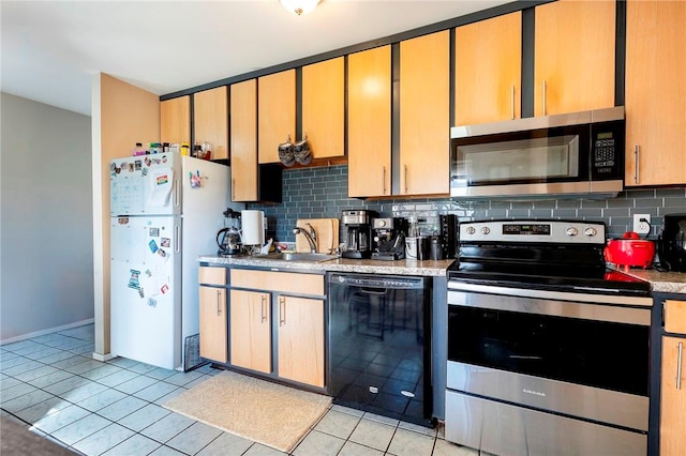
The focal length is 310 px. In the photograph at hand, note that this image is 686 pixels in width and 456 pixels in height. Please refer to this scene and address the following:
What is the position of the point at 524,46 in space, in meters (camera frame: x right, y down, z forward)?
(1.09, -1.09, 1.88)

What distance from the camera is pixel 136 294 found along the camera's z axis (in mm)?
2609

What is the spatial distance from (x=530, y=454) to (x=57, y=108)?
16.8 ft

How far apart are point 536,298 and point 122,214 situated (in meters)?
3.09

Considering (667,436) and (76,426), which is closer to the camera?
(667,436)

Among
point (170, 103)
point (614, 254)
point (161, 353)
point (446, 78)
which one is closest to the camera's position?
point (614, 254)

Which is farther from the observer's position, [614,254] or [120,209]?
[120,209]

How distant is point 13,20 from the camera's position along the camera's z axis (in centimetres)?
202

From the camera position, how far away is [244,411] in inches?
77.2

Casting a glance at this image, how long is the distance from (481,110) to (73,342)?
4.25m

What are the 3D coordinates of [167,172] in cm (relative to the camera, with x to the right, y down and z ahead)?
(-137, -43, 243)

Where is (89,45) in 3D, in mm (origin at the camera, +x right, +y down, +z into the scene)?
(-1878, -1354, 2312)

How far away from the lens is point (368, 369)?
1904mm

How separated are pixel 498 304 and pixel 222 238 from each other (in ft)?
7.50

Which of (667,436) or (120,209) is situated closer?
(667,436)

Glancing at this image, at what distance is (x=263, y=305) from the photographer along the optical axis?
2.26 meters

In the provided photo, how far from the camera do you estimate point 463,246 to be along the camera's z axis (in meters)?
2.12

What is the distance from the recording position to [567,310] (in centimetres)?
145

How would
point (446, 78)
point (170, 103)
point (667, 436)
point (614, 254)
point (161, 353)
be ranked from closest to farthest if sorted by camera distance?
point (667, 436) → point (614, 254) → point (446, 78) → point (161, 353) → point (170, 103)

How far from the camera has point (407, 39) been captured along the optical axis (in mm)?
2158

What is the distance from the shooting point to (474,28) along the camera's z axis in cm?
198

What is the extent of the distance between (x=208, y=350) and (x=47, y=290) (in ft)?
7.63

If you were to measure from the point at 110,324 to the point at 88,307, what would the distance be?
141 centimetres
